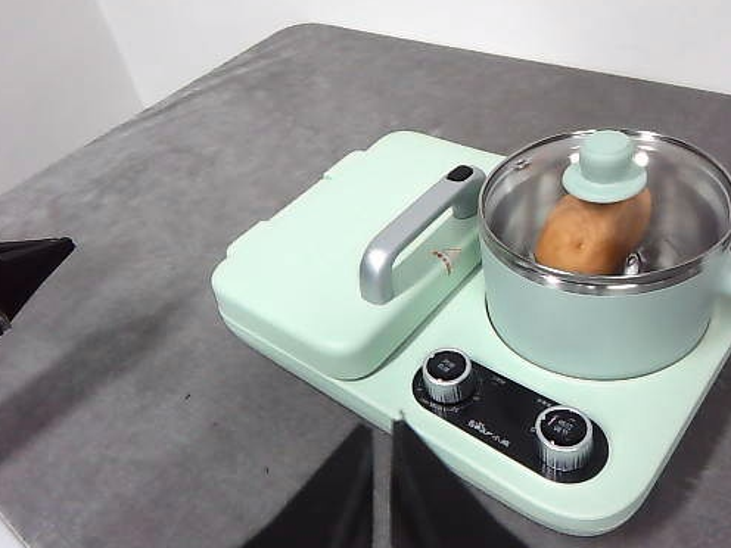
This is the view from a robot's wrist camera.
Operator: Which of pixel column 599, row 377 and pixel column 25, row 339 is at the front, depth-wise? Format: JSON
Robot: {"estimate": "pixel column 599, row 377"}
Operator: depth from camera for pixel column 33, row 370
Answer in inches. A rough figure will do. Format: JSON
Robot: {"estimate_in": 24}
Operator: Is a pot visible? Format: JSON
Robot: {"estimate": true}
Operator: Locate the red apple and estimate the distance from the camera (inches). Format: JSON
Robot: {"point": null, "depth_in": null}
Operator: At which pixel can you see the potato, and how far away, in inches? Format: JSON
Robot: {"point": [591, 234], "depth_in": 16}
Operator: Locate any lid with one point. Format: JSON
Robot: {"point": [610, 199]}
